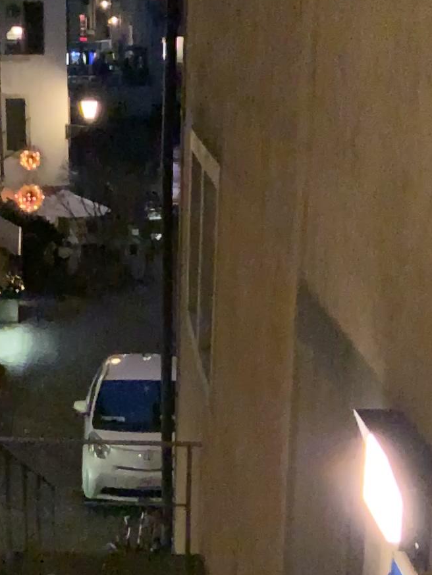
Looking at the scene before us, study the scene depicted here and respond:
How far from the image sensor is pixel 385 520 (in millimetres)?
2350

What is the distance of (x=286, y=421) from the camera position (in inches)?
152

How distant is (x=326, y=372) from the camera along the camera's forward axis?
3290 millimetres

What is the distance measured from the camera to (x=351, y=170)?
2918mm

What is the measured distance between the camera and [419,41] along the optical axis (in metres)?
2.28

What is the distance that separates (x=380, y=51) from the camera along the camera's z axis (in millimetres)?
2619
